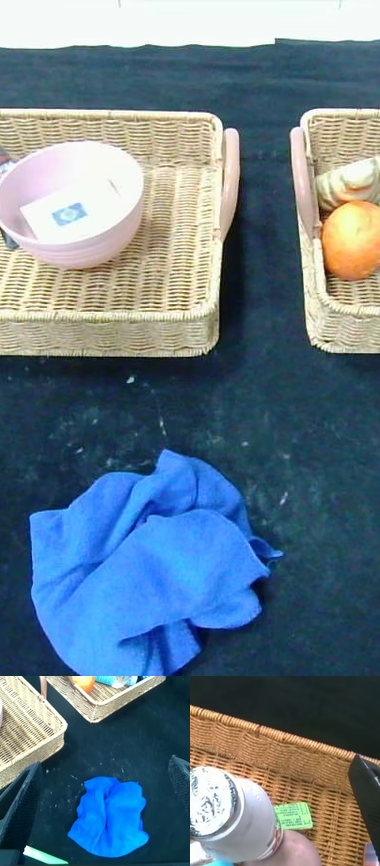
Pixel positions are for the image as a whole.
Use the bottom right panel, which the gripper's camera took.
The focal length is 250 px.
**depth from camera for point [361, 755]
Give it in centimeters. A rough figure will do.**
roughly 35 cm

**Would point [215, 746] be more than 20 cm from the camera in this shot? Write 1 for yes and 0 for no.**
1

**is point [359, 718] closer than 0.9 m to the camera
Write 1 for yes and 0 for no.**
1

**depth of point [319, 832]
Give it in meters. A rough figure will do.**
roughly 0.28 m

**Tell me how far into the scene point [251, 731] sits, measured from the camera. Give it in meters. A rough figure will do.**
roughly 0.26 m

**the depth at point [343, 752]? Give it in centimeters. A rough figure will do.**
roughly 26 cm

